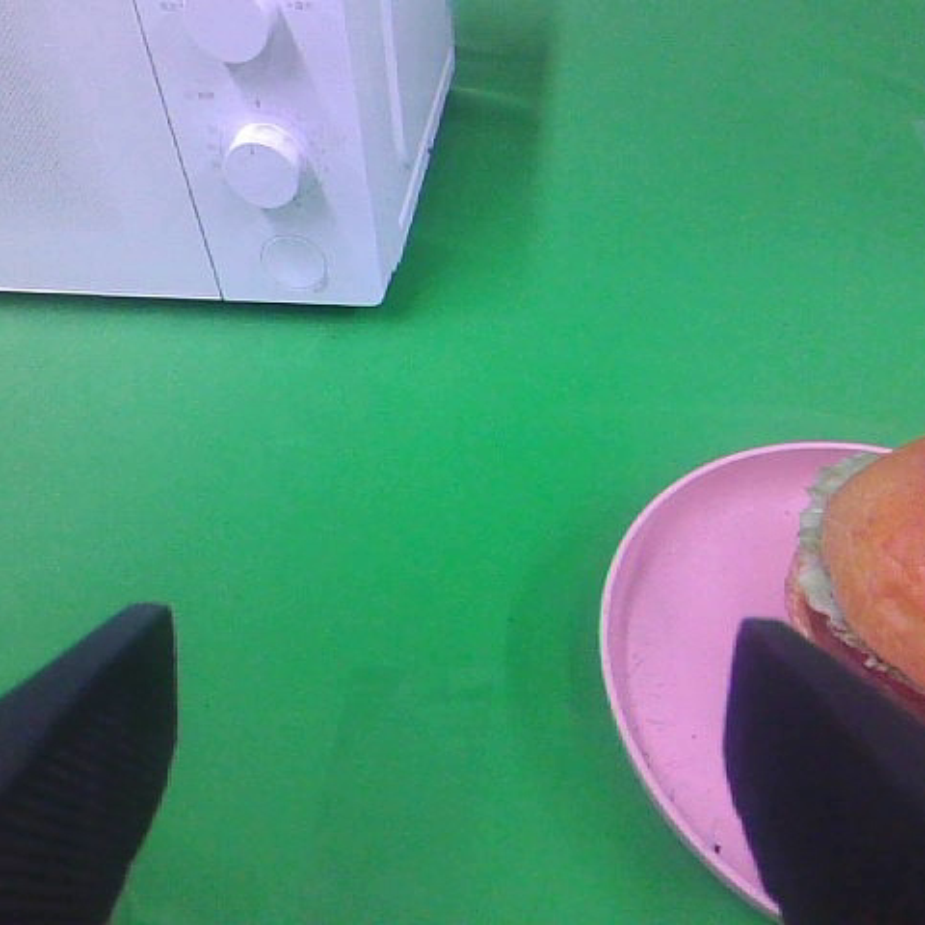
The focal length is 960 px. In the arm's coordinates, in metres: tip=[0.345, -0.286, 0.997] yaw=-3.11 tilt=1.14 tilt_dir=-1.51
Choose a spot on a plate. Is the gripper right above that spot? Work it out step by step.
Plate: pixel (690, 617)
Where the gripper would land: below the image
Offset right in the image ~ 0.085 m
Offset up in the image ~ 0.155 m
Image right, in the arm's axes = (cos(yaw), sin(yaw)) = (cos(-3.11), sin(-3.11)) = (-1.000, -0.032)
Image up, in the arm's axes = (-sin(yaw), cos(yaw)) = (0.032, -1.000)
Move = offset right * image right + offset up * image up = 0.085 * (-1.000, -0.032) + 0.155 * (0.032, -1.000) = (-0.080, -0.158) m
Target = tip + move = (0.345, -0.286) + (-0.080, -0.158) = (0.265, -0.444) m
Length of the move = sqrt((-0.080)**2 + (-0.158)**2) = 0.177 m
Lined up (within 0.02 m)? 0.177 >= 0.02, so no
